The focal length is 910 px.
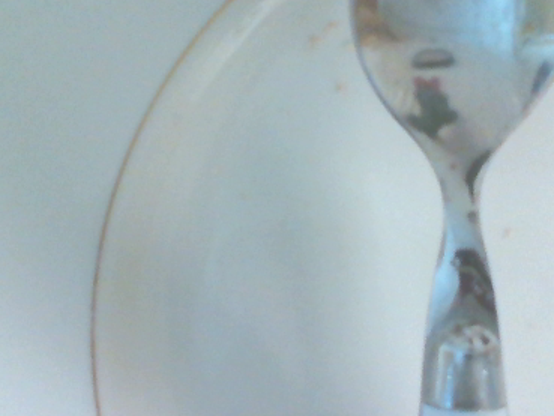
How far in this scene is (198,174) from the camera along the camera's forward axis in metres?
0.17

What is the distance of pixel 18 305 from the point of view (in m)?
0.16

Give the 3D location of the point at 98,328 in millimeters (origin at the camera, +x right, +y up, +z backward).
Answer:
(-33, -22, -168)

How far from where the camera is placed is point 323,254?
173 mm

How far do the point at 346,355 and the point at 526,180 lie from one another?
4.7 cm

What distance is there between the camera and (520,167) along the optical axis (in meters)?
0.17

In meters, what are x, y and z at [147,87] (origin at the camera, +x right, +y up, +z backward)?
(-0.024, 0.022, -0.169)

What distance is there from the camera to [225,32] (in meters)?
0.17

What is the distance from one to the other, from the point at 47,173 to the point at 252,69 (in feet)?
0.14

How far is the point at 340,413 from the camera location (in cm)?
17.2

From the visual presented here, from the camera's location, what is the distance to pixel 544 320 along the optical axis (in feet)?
0.56

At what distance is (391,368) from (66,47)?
8.5 centimetres

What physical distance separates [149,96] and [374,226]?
1.93 inches

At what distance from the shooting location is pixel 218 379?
171 millimetres

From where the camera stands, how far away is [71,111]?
0.550ft

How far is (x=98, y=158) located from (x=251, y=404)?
54mm

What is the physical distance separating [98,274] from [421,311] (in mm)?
61

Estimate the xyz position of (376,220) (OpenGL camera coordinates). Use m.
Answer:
(0.019, -0.002, -0.174)
